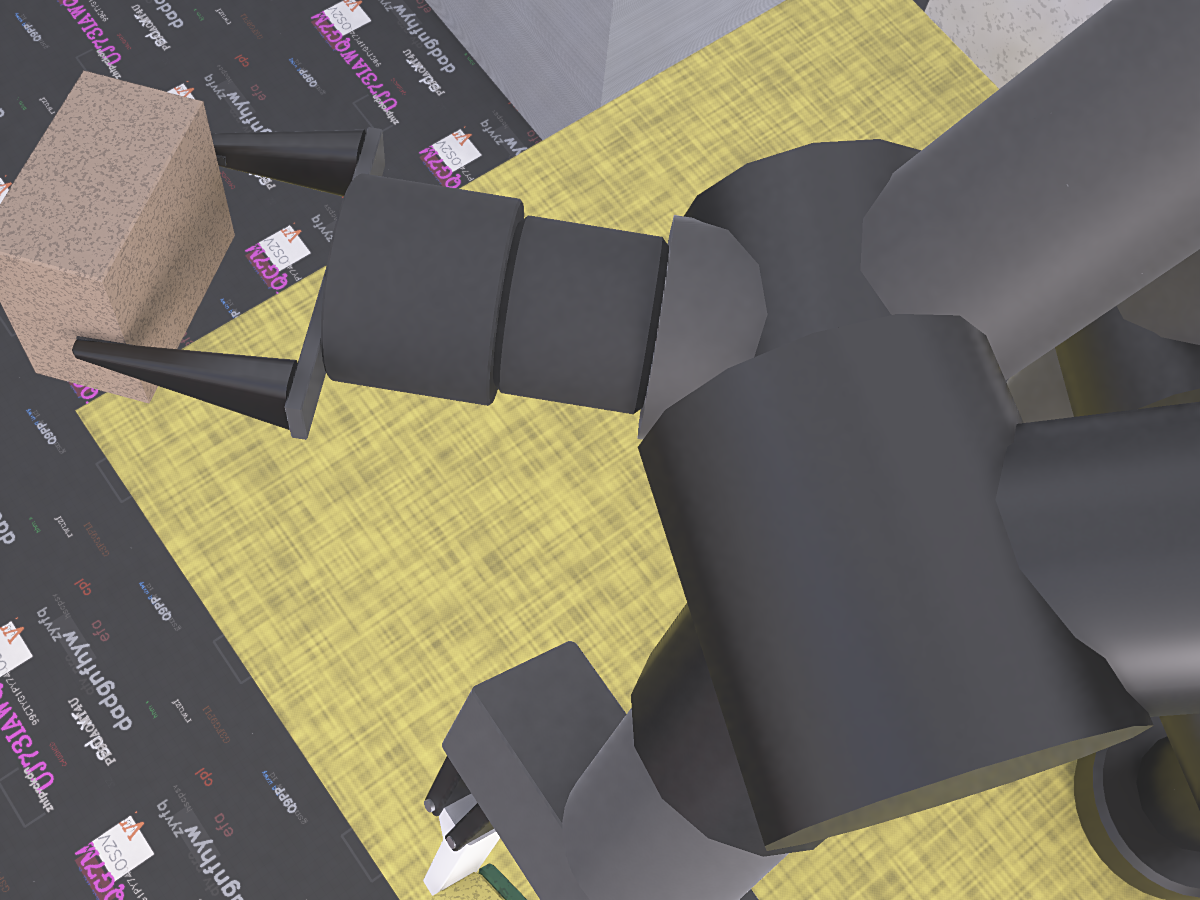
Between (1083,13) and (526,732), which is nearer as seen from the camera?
(526,732)

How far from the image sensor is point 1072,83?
1.439ft

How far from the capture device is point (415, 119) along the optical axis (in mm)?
2025

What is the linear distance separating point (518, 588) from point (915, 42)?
49.3 cm

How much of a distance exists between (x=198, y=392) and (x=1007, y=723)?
1.075ft

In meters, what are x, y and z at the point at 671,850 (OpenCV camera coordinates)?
(0.018, 0.101, 0.352)

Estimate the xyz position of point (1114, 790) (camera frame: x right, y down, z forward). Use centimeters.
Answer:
(28.1, 18.6, 76.0)

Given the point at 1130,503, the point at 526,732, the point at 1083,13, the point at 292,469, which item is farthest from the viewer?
the point at 1083,13

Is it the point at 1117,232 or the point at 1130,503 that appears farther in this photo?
the point at 1117,232

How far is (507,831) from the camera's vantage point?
16.80 inches

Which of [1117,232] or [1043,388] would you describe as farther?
[1043,388]

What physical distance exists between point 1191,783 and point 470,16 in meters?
1.595

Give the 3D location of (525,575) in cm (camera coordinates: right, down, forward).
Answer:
(-4.4, 7.4, 81.9)

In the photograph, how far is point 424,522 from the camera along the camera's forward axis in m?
0.827

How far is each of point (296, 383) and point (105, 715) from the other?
1329 mm

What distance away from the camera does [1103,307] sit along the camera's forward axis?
46.5 cm

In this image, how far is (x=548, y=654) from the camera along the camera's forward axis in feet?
1.431

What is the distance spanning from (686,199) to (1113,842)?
472mm

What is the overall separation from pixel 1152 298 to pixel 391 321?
360 millimetres

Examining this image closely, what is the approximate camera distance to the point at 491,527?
0.829 m

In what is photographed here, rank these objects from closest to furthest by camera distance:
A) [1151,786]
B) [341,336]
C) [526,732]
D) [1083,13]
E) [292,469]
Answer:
1. [526,732]
2. [341,336]
3. [1151,786]
4. [292,469]
5. [1083,13]

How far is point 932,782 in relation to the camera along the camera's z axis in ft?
0.832

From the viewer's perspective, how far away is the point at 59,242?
0.468 m
